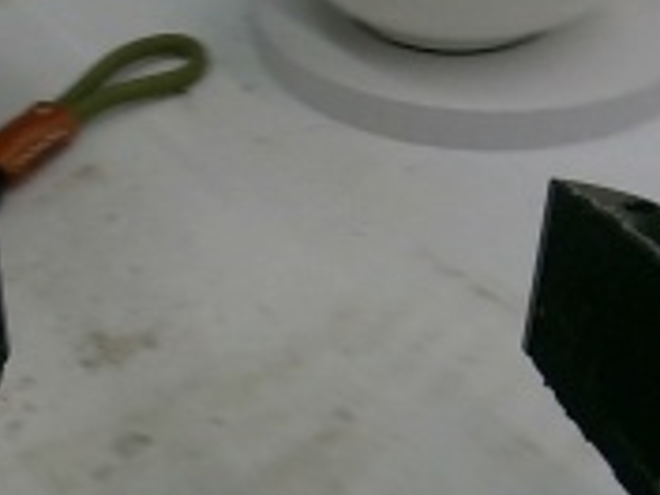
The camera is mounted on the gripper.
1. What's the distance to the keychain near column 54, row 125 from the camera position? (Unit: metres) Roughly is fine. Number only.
0.26
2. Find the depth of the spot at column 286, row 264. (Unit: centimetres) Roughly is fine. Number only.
23
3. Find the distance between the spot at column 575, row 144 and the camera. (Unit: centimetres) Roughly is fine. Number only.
27
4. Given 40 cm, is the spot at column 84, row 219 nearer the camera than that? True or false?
true
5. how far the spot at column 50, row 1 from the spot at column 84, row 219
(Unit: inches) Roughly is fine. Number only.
6
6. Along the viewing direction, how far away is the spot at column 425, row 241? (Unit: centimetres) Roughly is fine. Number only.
24
